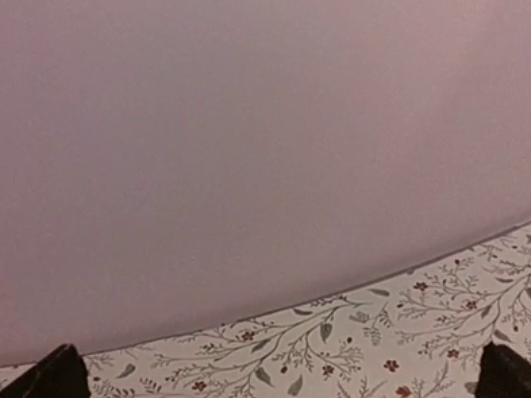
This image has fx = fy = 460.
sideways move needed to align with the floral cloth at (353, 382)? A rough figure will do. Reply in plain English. Compared with the fingertips, the floral cloth at (353, 382) sits off to the side by 8cm right.
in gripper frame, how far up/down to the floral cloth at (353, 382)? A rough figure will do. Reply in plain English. The gripper's vertical error to the floral cloth at (353, 382), expressed in its own frame, is 34cm down.
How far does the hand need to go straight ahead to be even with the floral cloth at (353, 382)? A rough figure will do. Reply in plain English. Only counting the approach direction, the floral cloth at (353, 382) is forward of the fingertip plane by 23cm.
